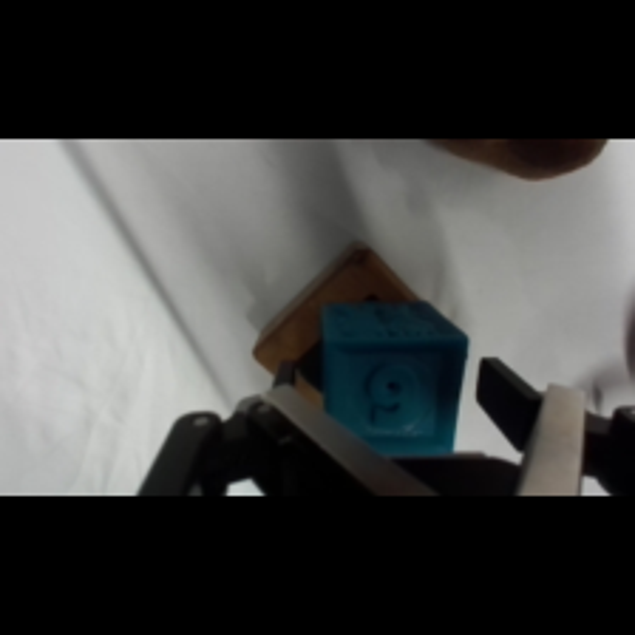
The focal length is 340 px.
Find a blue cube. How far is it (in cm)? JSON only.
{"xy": [392, 372], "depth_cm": 14.2}
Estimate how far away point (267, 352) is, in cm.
19.4
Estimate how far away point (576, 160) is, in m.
0.15
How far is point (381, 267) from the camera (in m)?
0.18
